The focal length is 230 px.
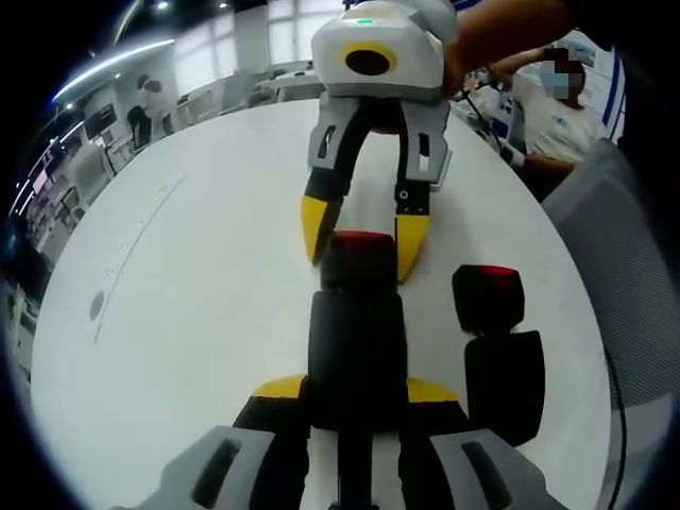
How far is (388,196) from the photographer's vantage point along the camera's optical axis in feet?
0.749

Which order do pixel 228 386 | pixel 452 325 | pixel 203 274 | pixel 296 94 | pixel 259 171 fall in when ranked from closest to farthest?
pixel 228 386
pixel 452 325
pixel 203 274
pixel 259 171
pixel 296 94

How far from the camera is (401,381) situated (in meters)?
0.097

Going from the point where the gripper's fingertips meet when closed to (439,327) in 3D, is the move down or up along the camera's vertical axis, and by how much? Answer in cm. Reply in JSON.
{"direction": "up", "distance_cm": 2.3}

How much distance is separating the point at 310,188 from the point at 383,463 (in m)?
0.188

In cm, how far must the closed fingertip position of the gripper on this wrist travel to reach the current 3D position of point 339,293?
5.0

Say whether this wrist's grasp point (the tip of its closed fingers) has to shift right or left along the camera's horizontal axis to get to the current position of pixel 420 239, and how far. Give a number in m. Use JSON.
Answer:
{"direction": "right", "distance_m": 0.043}

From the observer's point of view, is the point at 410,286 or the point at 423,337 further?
the point at 410,286

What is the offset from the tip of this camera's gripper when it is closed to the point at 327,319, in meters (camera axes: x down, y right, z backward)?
(-0.036, -0.015, -0.001)

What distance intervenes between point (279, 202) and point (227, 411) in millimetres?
199

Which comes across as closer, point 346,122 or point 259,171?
point 346,122

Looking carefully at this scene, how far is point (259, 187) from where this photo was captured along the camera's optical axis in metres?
0.241

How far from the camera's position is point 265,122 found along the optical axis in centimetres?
41.7

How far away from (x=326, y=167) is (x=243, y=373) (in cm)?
15.2

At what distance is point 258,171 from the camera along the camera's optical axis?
0.872ft

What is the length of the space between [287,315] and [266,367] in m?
0.039

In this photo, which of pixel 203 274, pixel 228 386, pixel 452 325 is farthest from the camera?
pixel 203 274

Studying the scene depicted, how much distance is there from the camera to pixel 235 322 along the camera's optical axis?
145 millimetres

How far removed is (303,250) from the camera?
18.3 centimetres

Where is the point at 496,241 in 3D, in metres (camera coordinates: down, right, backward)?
(-0.035, 0.150, -0.195)

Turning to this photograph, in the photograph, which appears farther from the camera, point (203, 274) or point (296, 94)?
point (296, 94)

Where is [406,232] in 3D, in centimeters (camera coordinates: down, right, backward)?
(-2.9, 3.7, -14.6)

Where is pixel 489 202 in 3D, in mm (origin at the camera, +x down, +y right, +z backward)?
(-92, 174, -235)

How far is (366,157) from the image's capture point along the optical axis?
0.923 ft

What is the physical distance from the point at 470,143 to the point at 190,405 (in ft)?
1.847

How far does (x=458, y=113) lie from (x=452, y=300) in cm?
179.4

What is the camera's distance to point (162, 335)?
0.133 m
